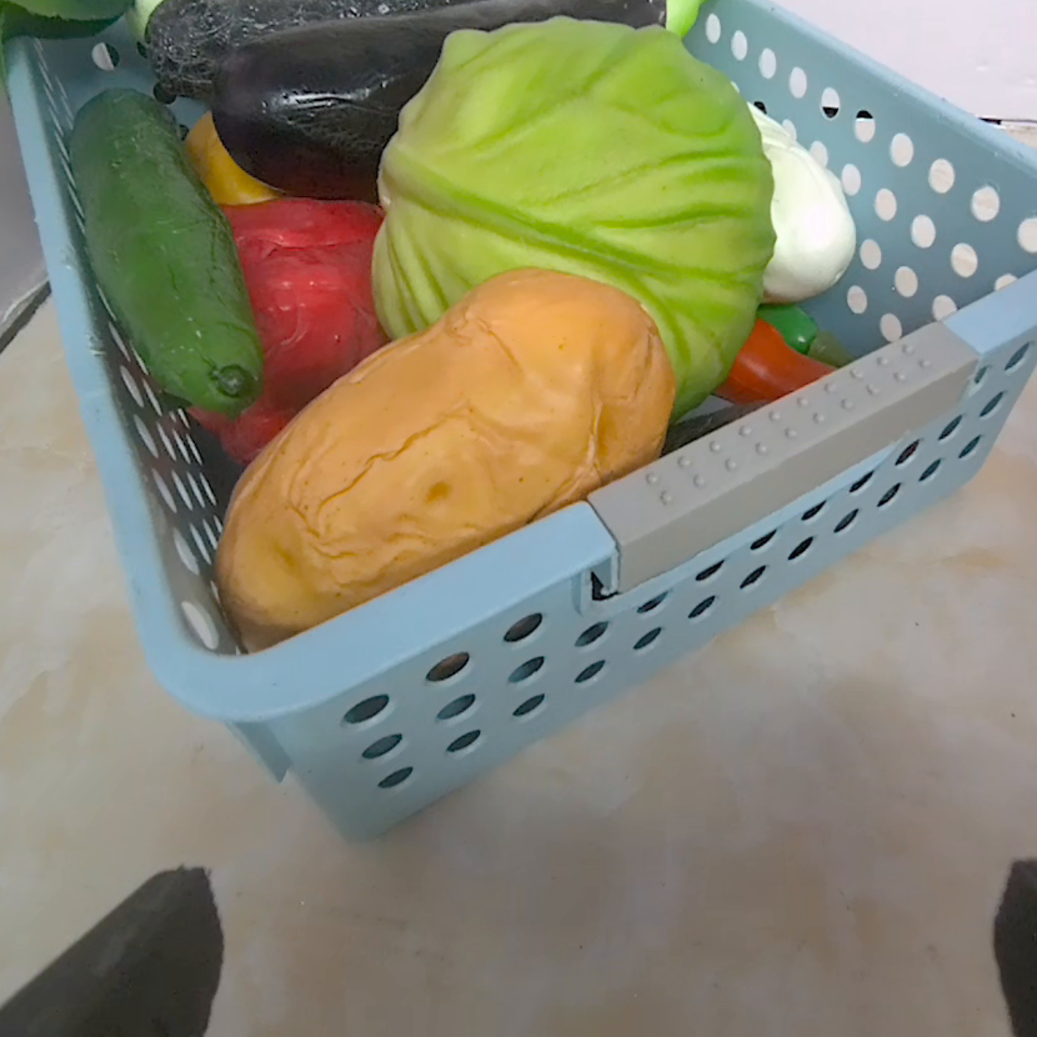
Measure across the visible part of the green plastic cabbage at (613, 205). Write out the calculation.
Physical span ≈ 9.0 cm
Edges: (389, 145), (772, 248)
Apparent span = sqrt((772 - 389)^2 + (248 - 145)^2) = 397 px
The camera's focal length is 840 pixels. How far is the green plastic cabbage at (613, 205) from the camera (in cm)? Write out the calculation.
Distance = focal length * physical span / apparent span = 840 * 9.0 / 397 = 19.0 cm
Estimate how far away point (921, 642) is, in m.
0.213
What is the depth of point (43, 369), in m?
0.275
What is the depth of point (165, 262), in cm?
16.1
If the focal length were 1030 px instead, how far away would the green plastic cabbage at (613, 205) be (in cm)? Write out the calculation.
Distance = focal length * physical span / apparent span = 1030 * 9.0 / 397 = 23.4 cm
